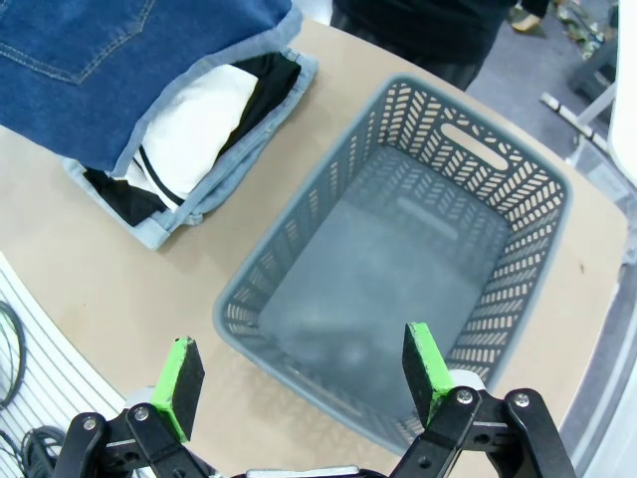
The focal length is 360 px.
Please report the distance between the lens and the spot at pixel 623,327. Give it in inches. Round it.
Looks like 49 in.
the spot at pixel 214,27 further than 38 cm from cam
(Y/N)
N.
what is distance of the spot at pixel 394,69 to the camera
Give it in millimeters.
Depth: 482 mm.
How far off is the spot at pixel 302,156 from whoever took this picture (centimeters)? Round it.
About 44 cm from the camera.
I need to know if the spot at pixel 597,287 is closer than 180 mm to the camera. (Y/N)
N.
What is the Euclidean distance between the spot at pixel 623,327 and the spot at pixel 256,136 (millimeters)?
Around 1808 mm.
